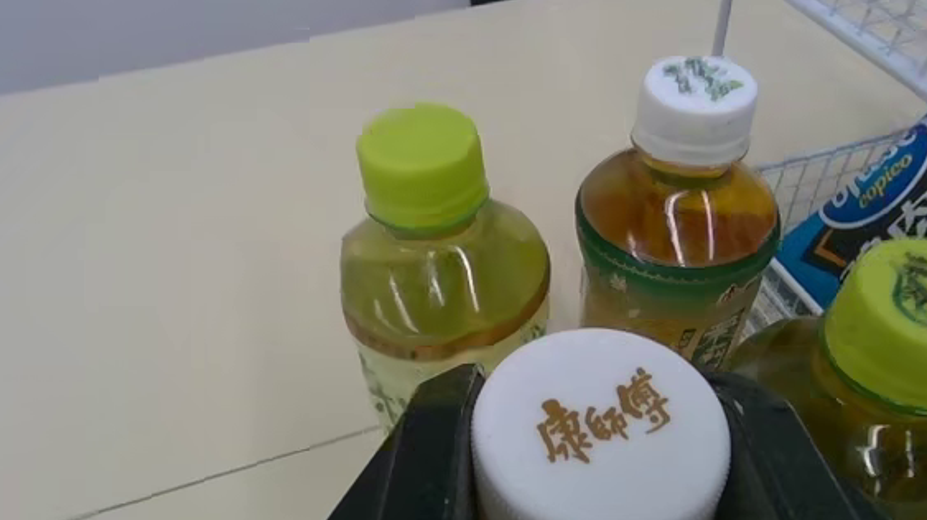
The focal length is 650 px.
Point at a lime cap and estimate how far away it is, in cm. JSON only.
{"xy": [419, 153], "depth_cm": 14.9}
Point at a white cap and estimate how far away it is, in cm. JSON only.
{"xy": [598, 504], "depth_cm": 7.0}
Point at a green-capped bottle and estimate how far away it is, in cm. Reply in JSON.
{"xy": [445, 269], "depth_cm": 16.5}
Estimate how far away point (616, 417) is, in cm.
7.8
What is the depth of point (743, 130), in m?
0.16
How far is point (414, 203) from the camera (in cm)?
15.1
